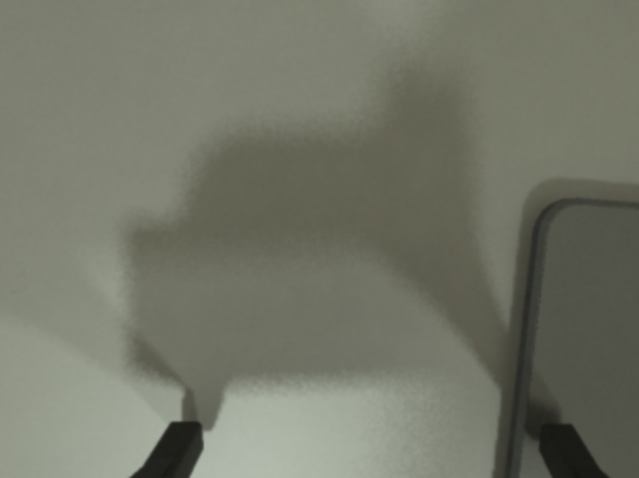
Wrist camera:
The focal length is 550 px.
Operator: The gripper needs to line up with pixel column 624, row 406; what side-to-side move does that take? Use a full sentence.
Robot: The arm's lateral step to align the jaws with pixel column 624, row 406 is 2.8 inches to the right.
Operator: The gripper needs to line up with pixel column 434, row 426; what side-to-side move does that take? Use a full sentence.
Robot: The arm's lateral step to align the jaws with pixel column 434, row 426 is 0.7 inches to the right.
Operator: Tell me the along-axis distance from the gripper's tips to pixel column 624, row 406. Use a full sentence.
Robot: Pixel column 624, row 406 lies ahead of the gripper tips, along the gripper axis, by 0.2 inches.
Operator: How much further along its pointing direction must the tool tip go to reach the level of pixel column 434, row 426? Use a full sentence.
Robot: Looking down the gripper's axis, the fingertips are behind pixel column 434, row 426 by 0.4 inches.
